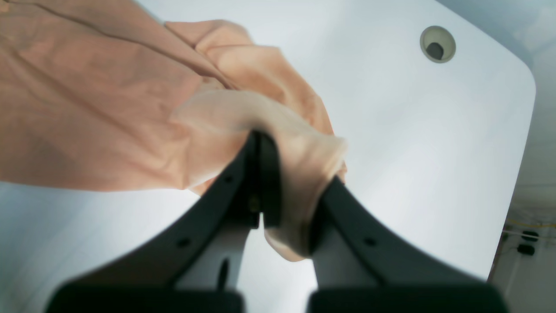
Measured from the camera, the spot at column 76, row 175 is 28.3 cm away.
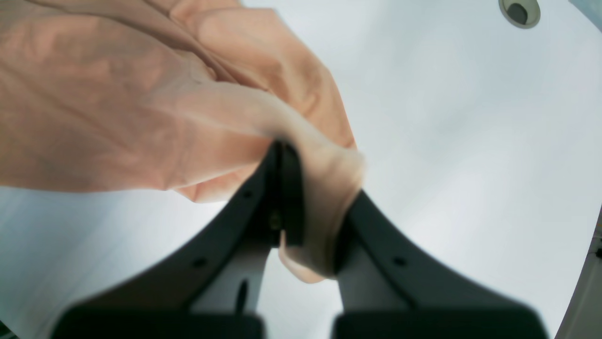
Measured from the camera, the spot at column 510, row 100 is 32.8 cm away.
